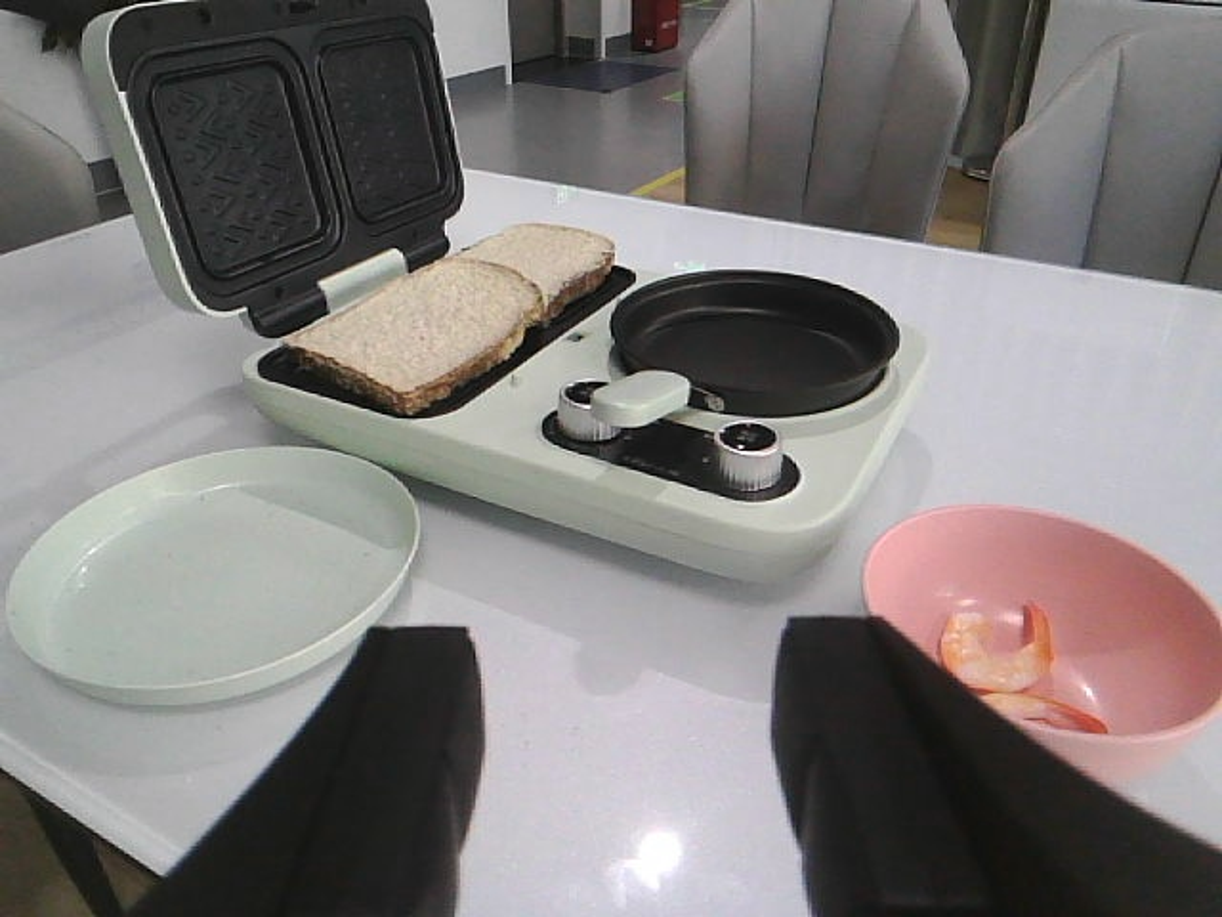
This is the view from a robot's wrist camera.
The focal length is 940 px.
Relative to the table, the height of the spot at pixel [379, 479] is 21 mm.
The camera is 302 mm above the table.
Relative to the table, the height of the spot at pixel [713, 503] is 59 mm.
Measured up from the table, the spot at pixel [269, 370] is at 56 mm.
